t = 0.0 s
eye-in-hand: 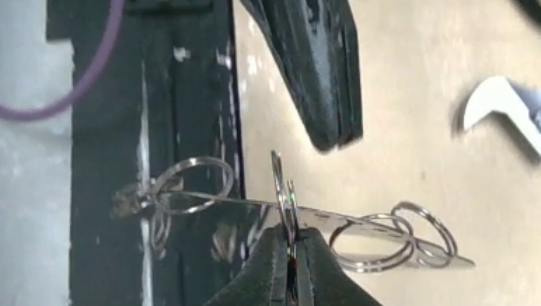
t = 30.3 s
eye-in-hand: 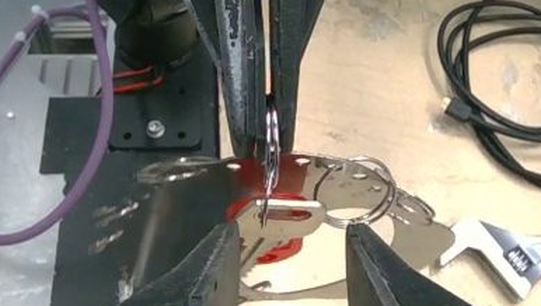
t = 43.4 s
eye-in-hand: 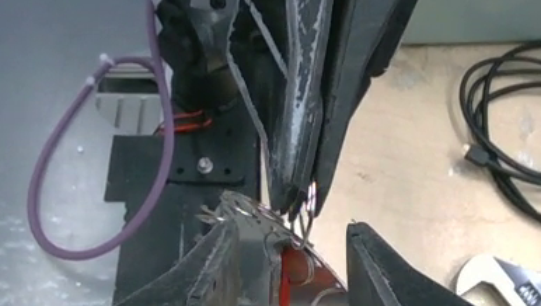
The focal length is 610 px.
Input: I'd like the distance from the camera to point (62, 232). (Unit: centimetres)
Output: 50.1 cm
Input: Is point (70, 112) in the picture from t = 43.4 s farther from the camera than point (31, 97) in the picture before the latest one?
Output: yep
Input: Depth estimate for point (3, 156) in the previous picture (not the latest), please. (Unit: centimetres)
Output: 45.4 cm
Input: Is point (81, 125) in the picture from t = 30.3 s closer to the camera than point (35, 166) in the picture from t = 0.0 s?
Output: nope
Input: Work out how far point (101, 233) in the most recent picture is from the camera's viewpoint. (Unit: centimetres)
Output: 50.1 cm
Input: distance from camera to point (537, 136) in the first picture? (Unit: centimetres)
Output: 40.9 cm
